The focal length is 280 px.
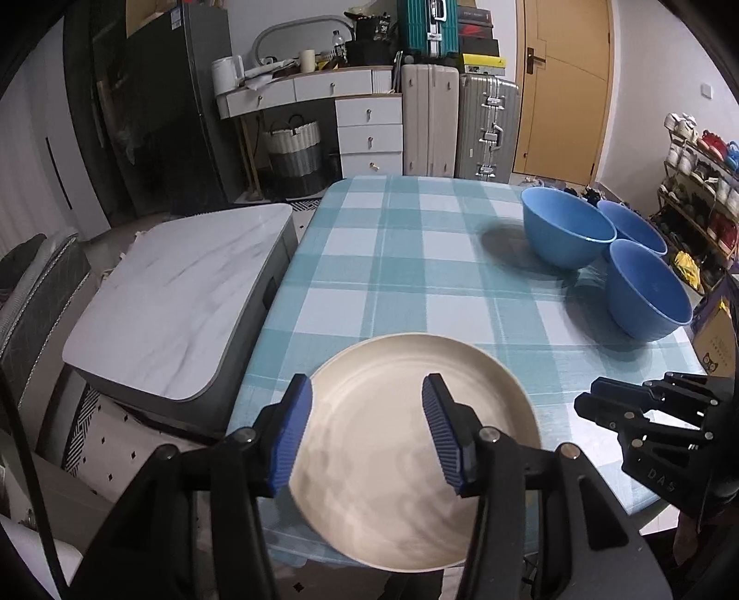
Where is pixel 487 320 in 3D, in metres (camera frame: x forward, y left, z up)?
(0.312, -0.142, -0.016)

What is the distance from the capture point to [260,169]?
1.629 metres

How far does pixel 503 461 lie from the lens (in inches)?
2.36

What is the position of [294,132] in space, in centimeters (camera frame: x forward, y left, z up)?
(127.4, 38.3, 92.7)

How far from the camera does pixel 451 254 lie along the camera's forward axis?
1.314 ft

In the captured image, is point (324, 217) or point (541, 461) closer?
point (541, 461)

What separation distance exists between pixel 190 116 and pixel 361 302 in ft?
5.363

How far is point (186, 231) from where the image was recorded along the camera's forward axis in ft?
2.317

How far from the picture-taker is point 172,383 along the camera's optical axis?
0.362m

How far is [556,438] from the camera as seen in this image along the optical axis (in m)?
0.206

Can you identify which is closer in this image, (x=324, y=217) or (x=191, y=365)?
(x=191, y=365)

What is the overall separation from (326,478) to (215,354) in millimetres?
302

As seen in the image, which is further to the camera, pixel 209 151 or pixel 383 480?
pixel 209 151

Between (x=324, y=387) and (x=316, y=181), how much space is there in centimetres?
158.4

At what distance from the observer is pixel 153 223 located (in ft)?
4.890

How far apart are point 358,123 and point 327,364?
143.9 cm

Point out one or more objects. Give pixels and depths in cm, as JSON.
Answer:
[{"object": "cream plate", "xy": [407, 466], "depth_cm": 20.3}]

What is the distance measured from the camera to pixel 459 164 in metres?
1.405
